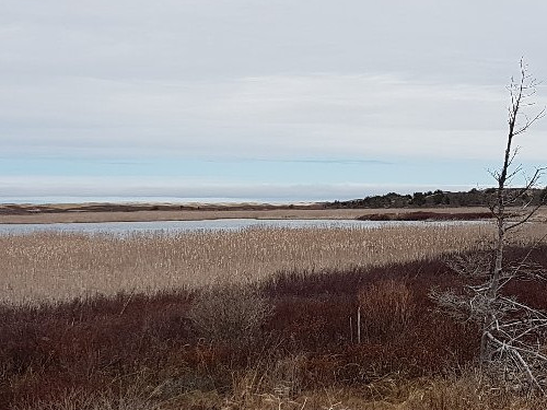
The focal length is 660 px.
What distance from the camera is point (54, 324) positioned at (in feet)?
34.6

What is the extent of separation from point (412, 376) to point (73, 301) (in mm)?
8067

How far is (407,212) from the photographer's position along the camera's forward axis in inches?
2726

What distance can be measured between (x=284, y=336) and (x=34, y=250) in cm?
1742

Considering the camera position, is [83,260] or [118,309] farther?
[83,260]

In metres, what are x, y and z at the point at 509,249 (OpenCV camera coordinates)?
(7.44, 1.43, 20.42)

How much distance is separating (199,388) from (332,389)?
157cm

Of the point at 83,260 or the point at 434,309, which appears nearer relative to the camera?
the point at 434,309

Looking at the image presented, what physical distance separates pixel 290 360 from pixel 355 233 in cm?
2210

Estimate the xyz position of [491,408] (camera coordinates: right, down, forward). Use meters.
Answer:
(2.16, 2.02, 6.37)

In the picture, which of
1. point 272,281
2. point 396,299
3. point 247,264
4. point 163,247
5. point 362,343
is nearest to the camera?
point 362,343

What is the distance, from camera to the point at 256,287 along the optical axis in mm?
14328

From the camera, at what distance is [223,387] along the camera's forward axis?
7.93 m

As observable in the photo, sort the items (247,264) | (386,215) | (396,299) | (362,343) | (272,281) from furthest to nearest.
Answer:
1. (386,215)
2. (247,264)
3. (272,281)
4. (396,299)
5. (362,343)

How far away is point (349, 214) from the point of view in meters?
72.7

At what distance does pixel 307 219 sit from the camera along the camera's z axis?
6627 cm

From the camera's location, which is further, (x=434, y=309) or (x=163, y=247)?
(x=163, y=247)

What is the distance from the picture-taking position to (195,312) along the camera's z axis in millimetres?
10089

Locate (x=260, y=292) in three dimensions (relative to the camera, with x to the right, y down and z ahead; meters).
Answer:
(-0.24, 1.76, 13.16)

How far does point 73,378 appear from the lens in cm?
759

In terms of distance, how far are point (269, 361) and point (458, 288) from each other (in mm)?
5795

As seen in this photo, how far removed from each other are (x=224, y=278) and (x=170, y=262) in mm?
4935

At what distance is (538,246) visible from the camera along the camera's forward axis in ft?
71.9
